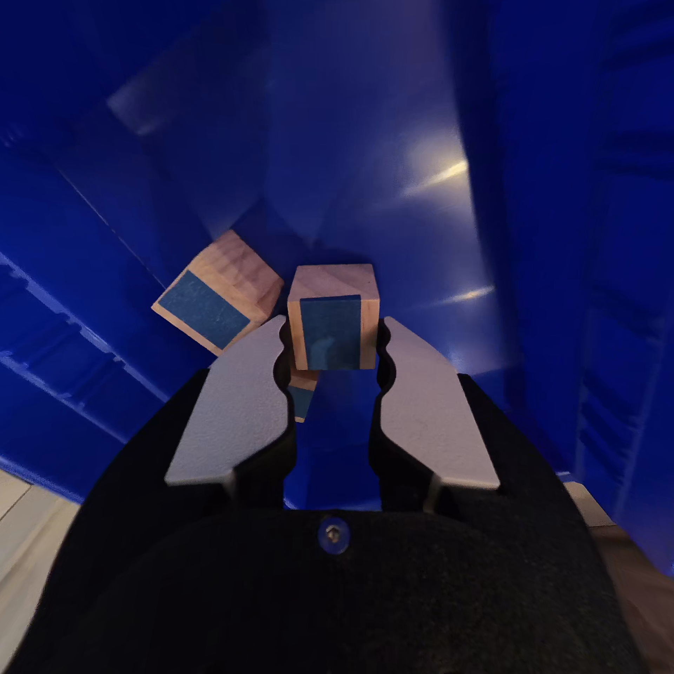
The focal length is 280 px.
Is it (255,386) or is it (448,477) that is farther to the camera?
(255,386)

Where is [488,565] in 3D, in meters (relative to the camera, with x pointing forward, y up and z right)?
(0.046, -0.037, 0.025)

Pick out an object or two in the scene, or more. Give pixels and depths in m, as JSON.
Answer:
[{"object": "blue bin", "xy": [547, 255], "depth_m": 0.118}]

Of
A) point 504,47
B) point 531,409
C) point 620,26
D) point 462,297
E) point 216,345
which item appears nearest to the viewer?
point 620,26

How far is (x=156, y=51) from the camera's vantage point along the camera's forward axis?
10.4 cm

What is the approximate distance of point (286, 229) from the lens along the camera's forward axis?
14.3cm

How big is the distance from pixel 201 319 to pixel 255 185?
6.7 cm

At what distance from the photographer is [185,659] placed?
37mm

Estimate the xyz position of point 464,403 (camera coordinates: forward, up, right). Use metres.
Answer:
(0.082, -0.019, 0.037)

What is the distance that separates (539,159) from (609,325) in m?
0.064

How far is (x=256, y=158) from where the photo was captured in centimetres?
12.6

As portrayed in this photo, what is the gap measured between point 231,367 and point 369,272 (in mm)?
80

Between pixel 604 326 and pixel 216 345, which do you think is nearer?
pixel 604 326

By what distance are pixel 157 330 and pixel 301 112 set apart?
128mm

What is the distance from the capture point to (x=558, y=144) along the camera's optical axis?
0.090 metres

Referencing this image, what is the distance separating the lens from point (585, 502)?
296mm

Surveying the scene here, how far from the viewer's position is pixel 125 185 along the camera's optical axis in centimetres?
13.4

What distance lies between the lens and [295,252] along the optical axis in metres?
0.150
